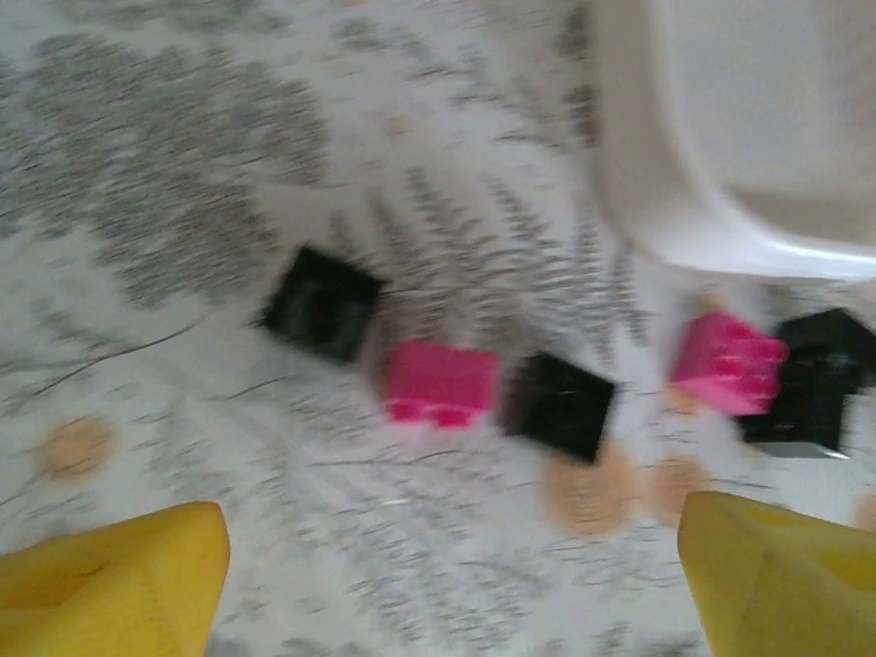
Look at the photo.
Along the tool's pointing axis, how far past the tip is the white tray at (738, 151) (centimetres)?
Around 19.9cm.
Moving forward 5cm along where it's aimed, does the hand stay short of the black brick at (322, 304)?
Yes.
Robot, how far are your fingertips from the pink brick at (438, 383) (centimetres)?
Around 7.4cm.
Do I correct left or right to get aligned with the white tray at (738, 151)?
Right.
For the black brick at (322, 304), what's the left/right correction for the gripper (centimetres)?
Left 4.1cm.
